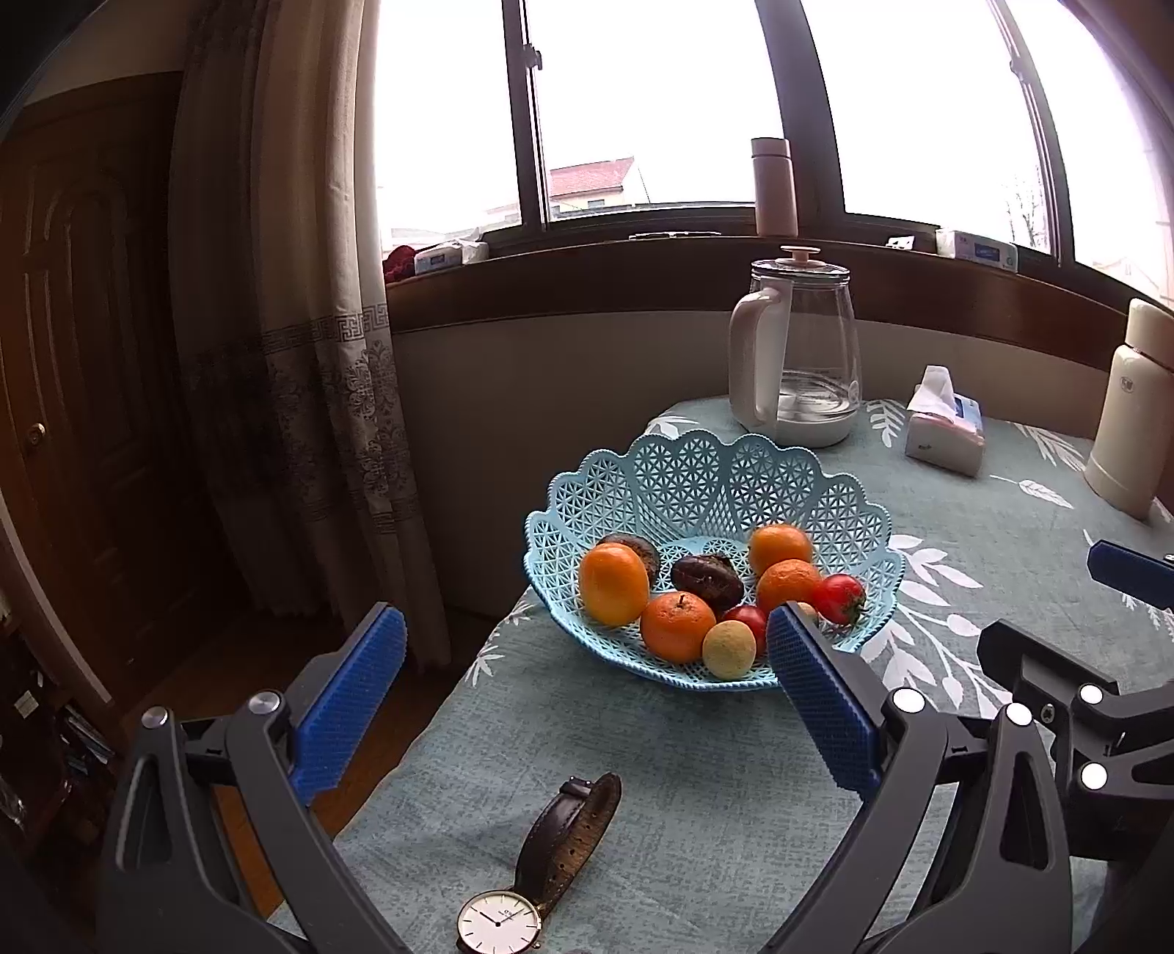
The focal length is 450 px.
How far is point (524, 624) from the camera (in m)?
0.259
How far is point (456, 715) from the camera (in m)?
0.201
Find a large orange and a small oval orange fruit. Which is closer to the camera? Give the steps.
Large orange: at (613, 577), depth ~ 22.6 cm
Small oval orange fruit: at (780, 541), depth ~ 25.2 cm
Comparison: 22.6 < 25.2
Closer: large orange
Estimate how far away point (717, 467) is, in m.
0.327
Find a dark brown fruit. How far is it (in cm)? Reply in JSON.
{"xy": [706, 574], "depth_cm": 23.1}
